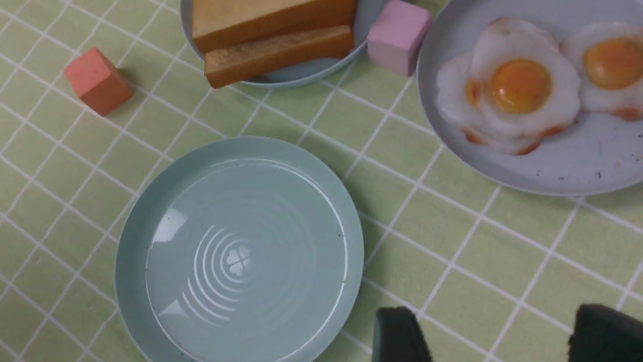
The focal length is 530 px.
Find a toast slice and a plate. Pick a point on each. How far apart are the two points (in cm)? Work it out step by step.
Toast slice: pixel (248, 60), depth ~ 40.5 cm
Plate: pixel (240, 261), depth ~ 39.5 cm
Gap across the image ~ 15.3 cm
Depth gap = 40.5 - 39.5 = 1.0 cm
Straight-line distance = sqrt(gap across the image**2 + depth gap**2) = sqrt(15.3**2 + 1.0**2) = 15.3 cm
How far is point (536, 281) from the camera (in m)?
0.343
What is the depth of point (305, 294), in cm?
37.4
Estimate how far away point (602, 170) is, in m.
0.351
